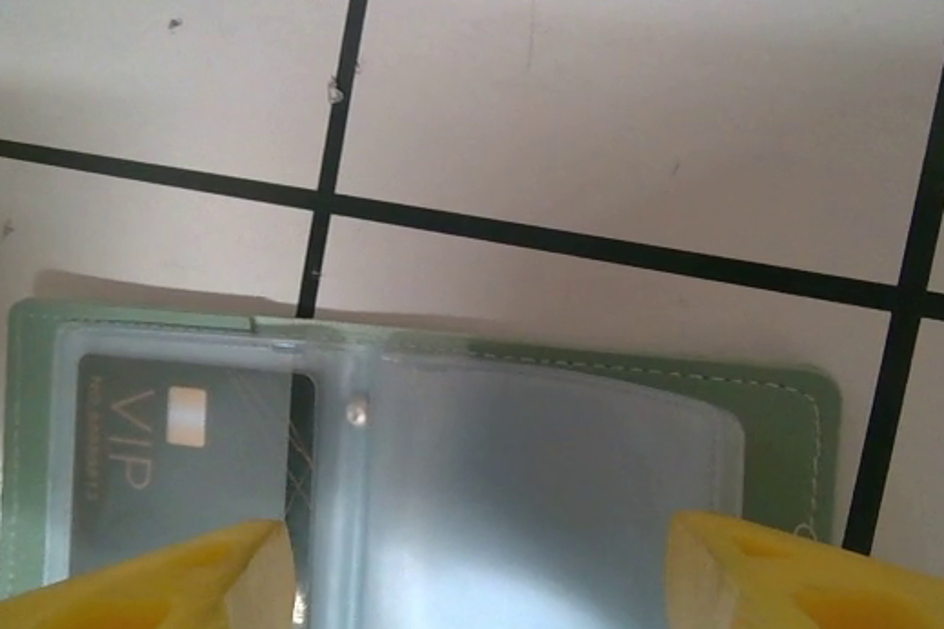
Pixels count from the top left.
How far left or right should I steer the arm to line up with the dark VIP credit card @ 179,446? Round it.
Answer: left: 2 inches
What left-right and up-down translation of the end effector aligns it with the card holder @ 770,409, leaving depth alone? Round it.
Answer: right: 2 inches, then up: 0 inches
Distance from the jaw tips to the card holder @ 770,409 along the approach axis? Round it.
Answer: approx. 1 inch
